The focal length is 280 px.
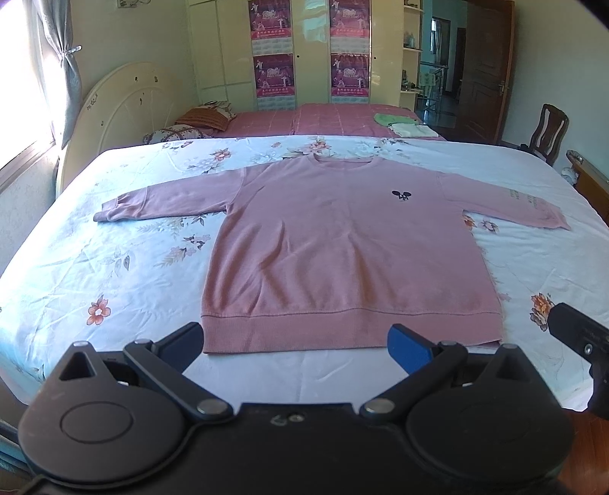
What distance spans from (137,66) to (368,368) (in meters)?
2.018

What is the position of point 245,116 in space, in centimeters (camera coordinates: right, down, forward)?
(-43.5, -118.6, 214.0)

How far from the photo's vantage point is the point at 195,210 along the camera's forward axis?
593mm

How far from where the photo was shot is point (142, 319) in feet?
1.268

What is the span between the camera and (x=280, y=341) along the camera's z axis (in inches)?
13.99

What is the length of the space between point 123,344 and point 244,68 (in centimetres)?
279.6

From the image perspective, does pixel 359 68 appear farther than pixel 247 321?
Yes

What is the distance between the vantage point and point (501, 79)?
1975 mm

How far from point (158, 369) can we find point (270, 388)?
267mm

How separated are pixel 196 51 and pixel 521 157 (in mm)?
2824

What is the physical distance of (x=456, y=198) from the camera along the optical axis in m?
0.583

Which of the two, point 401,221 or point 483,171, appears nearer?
point 401,221

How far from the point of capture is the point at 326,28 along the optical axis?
6.599 ft

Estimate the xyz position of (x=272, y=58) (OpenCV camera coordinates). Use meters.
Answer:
(-0.240, -1.932, 2.233)

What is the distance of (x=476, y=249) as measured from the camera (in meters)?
0.455

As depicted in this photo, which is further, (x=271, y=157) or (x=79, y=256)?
(x=271, y=157)

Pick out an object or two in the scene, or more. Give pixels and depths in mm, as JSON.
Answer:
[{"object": "pink long-sleeved knit sweatshirt", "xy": [342, 251], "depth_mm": 466}, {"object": "floral-printed white bed", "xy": [114, 274], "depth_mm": 460}]

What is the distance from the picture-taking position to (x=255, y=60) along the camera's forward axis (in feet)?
7.361
